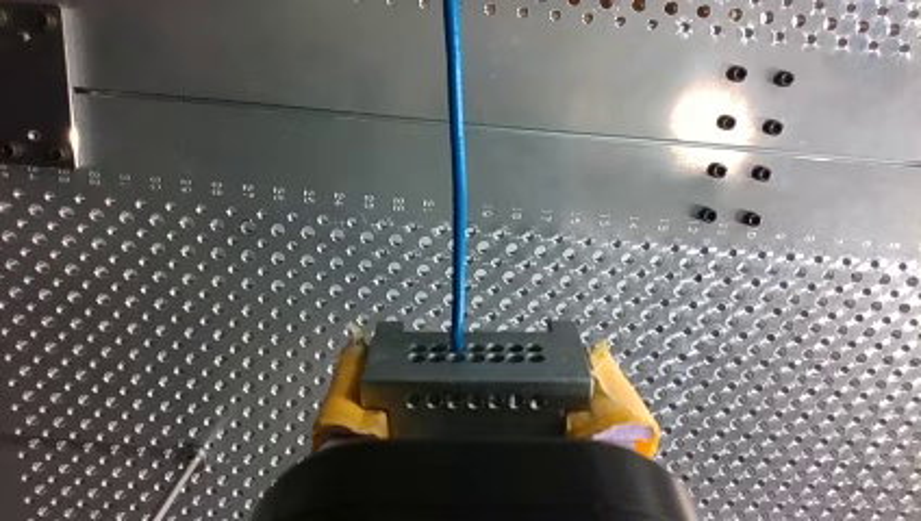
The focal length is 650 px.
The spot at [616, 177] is 0.000 meters above the table.
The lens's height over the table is 0.432 meters.
